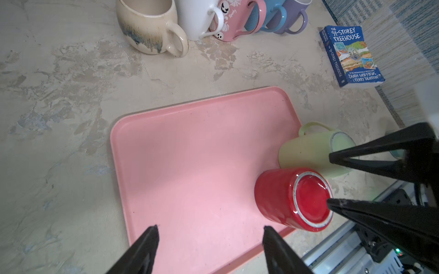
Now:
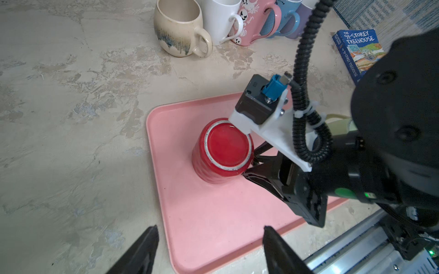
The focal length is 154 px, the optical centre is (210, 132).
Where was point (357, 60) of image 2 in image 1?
[343, 59]
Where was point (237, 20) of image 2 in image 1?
[217, 14]
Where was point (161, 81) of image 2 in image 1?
[130, 84]
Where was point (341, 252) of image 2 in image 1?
[318, 260]
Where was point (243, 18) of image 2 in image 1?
[225, 11]
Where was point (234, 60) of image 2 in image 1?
[215, 58]
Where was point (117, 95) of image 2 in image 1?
[75, 103]
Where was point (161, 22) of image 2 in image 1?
[125, 15]
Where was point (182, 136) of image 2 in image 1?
[154, 150]
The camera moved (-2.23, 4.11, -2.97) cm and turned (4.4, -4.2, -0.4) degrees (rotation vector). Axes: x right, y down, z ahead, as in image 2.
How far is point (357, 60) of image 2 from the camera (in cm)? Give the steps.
In image 1: (343, 59)
Lens distortion: small, but non-square pixels can throw off triangulation
Estimated depth ≈ 46.7 cm
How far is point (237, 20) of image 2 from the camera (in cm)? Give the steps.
In image 1: (217, 14)
Lens distortion: small, but non-square pixels can throw off triangulation
Estimated depth ≈ 31.7 cm
